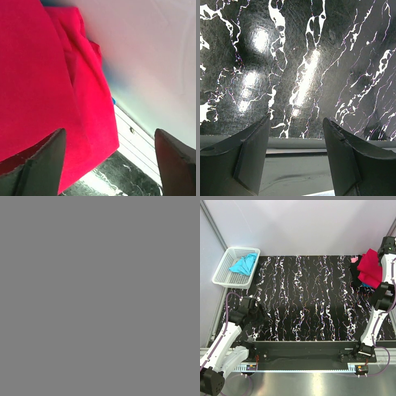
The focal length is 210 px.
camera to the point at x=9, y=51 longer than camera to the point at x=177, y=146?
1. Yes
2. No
1.
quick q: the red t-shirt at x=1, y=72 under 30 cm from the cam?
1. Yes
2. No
1.
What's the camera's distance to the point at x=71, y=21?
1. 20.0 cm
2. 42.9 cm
1.
